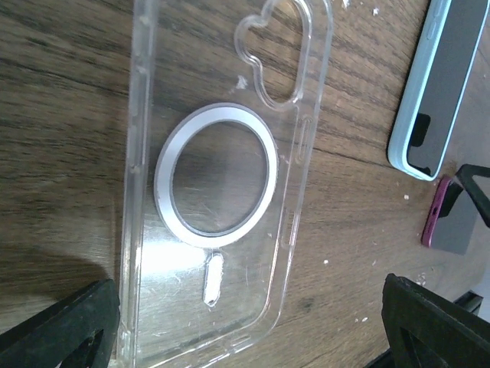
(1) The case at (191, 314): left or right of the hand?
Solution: left
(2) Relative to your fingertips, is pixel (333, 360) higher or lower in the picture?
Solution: lower
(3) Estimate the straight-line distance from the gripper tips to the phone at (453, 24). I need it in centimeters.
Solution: 22.0 centimeters
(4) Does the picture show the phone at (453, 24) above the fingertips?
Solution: yes
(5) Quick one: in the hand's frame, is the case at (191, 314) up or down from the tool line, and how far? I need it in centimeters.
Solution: 2.7 centimeters down
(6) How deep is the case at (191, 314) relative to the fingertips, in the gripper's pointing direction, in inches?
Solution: 0.7 inches
